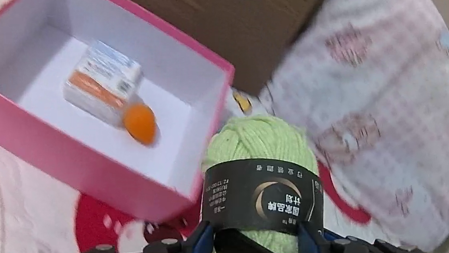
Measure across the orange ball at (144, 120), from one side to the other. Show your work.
Physical span: about 4.1 cm
Edge pixels: (130, 135), (153, 112)
Apparent span = sqrt((153 - 130)^2 + (135 - 112)^2) = 33 px
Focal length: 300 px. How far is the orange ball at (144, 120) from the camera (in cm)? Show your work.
Distance from the camera = focal length * physical span / apparent span = 300 * 4.1 / 33 = 37.3 cm
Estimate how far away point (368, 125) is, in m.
0.559
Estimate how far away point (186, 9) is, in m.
0.409
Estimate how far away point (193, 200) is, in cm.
27.9
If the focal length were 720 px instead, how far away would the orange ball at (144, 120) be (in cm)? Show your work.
Distance from the camera = focal length * physical span / apparent span = 720 * 4.1 / 33 = 89.5 cm
